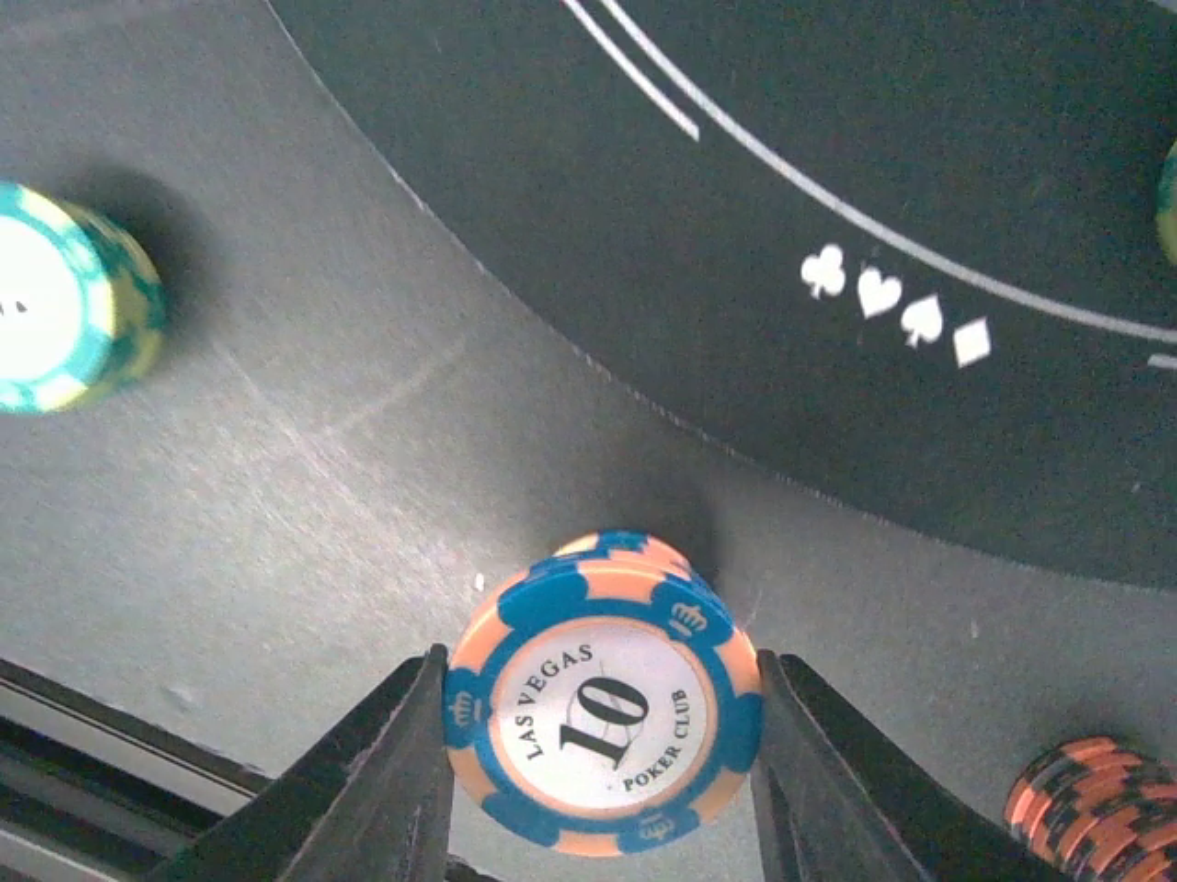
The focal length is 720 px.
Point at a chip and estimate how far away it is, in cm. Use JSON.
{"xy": [602, 688], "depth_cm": 9.1}
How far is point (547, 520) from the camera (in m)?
0.151
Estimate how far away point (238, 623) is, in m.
0.157
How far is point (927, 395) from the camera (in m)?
0.142
